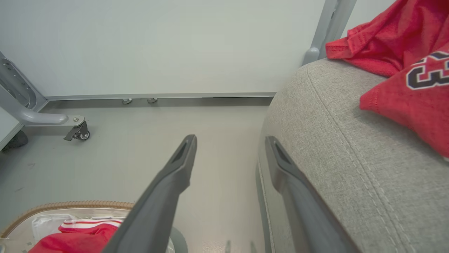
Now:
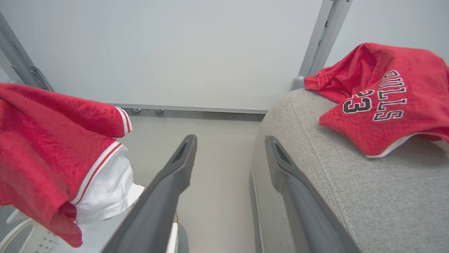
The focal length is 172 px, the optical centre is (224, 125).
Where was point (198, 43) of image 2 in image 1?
[186, 13]
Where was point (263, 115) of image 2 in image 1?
[270, 98]
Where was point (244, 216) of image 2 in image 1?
[252, 219]
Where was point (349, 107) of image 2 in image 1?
[420, 79]
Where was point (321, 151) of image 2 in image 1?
[367, 151]
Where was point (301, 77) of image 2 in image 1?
[315, 49]
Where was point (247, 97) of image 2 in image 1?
[250, 78]
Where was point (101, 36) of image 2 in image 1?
[72, 15]
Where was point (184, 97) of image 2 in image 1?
[178, 82]
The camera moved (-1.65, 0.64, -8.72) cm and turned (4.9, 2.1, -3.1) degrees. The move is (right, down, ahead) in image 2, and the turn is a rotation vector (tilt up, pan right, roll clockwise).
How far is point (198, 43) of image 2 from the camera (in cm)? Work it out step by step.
Same point in image 1: (186, 13)
Lens distortion: small
Corrected for the turn = (186, 13) rotated by (-4.9, -2.1, 3.1) degrees = (187, 30)
Parallax in y = 30 - 43 = -13 px
Pixels from centre = 30 - 125 = -95 px
Depth = (focal length · move down - pixels from centre · move ahead) / parallax = (172 · 0.64 - (-95) · (-8.72)) / (-13) = (110.08 - 828.4) / (-13) = -718.32 / (-13) = 55.3 cm
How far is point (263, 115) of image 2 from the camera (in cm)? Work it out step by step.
Same point in image 1: (270, 98)
Lens distortion: small
Corrected for the turn = (270, 98) rotated by (-4.9, -2.1, 3.1) degrees = (264, 115)
Parallax in x = 264 - 263 = 1 px, too small to triangulate
Depth ≈ 81.6 cm
